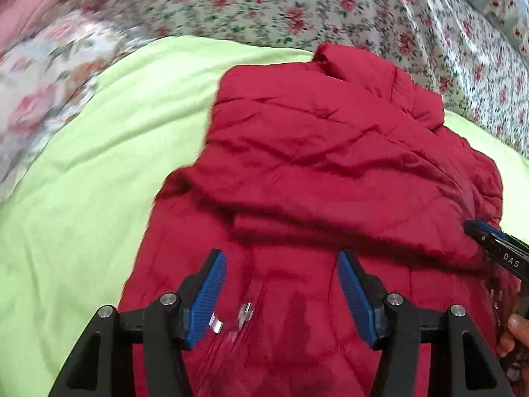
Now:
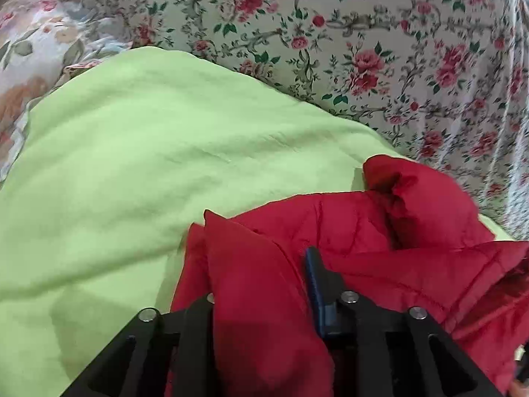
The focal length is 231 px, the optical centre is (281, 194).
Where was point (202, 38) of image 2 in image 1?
[199, 27]
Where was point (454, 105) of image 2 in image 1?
[363, 21]
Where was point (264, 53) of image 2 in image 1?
[236, 26]
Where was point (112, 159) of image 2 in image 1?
[159, 81]
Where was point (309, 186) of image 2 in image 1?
hidden
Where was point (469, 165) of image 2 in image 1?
[405, 63]
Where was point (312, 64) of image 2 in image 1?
[263, 24]
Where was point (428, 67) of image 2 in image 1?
[333, 4]
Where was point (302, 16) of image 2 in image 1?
[250, 0]
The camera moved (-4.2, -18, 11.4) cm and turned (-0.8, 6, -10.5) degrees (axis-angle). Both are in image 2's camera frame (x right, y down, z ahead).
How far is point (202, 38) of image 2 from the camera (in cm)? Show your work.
Same point in image 1: (199, 27)
Lens distortion: too large to triangulate
Depth ≈ 20.0 cm
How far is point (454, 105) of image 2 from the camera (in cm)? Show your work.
Same point in image 1: (363, 21)
Lens distortion: too large to triangulate
Depth ≈ 21.2 cm
